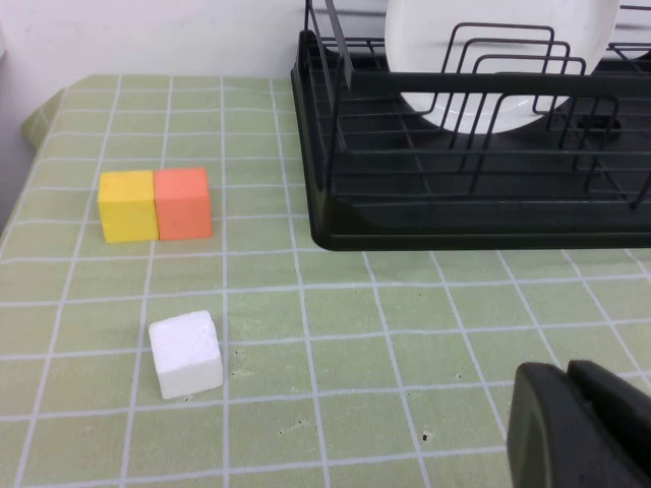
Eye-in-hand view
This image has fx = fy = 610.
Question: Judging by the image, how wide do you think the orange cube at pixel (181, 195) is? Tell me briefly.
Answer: roughly 3.5 cm

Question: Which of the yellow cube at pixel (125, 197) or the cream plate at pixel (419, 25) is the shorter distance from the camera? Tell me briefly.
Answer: The yellow cube sits closer.

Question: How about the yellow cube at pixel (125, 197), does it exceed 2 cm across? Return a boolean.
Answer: true

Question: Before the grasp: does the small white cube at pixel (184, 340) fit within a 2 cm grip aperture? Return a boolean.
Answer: false

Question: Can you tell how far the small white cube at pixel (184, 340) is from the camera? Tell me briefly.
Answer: That's 32.4 cm.

